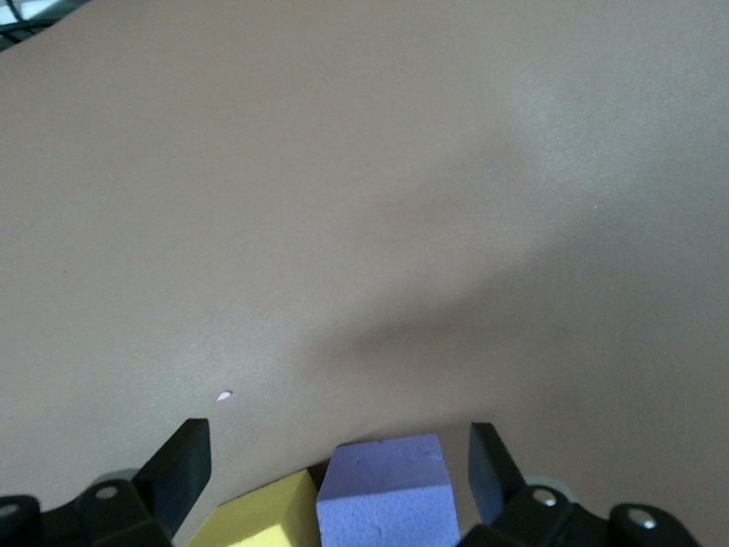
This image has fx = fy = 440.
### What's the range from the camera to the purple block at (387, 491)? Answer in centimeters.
19.2 cm

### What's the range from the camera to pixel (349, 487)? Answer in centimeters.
20.1 cm

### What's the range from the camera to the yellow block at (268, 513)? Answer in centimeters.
21.3 cm

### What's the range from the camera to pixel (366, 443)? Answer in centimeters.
24.9 cm

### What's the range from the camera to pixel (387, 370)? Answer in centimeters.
25.1 cm

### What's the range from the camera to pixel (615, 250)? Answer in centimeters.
24.5 cm

